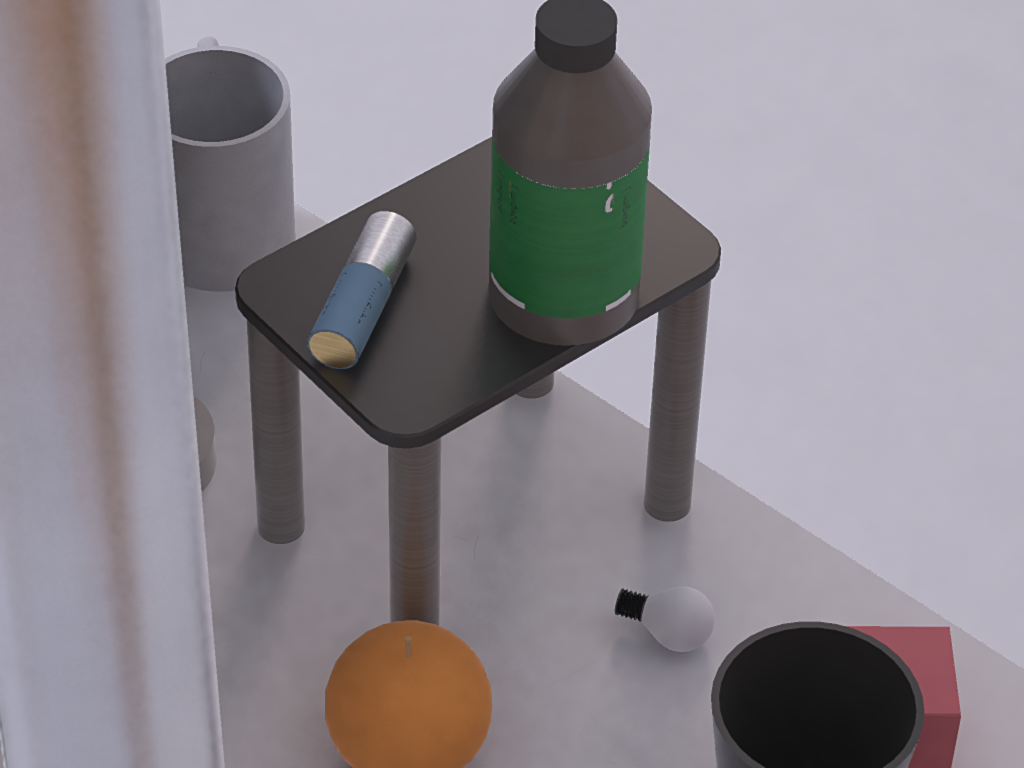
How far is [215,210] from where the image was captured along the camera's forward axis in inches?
58.27

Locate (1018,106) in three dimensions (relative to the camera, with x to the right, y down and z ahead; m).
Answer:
(0.412, -0.226, 2.691)

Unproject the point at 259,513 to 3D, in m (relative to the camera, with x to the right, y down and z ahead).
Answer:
(-0.107, 0.055, 1.405)

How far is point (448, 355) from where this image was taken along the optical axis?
4.211ft

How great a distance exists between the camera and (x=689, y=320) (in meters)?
1.337

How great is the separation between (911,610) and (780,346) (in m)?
1.109

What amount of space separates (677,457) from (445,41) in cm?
137.8

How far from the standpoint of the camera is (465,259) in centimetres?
132.1

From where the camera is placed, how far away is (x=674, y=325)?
1.340 metres

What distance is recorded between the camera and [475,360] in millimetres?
1282

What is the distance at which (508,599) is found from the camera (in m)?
1.394

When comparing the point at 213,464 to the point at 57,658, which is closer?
the point at 57,658

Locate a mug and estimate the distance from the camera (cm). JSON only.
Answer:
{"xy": [232, 175], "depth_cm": 146.6}

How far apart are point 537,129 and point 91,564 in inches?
16.85

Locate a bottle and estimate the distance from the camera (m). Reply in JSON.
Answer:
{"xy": [569, 181], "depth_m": 1.226}

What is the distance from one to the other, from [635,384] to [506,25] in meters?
0.422

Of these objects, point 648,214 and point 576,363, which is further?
point 576,363

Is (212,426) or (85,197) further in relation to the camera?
(212,426)

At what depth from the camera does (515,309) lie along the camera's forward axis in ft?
4.214
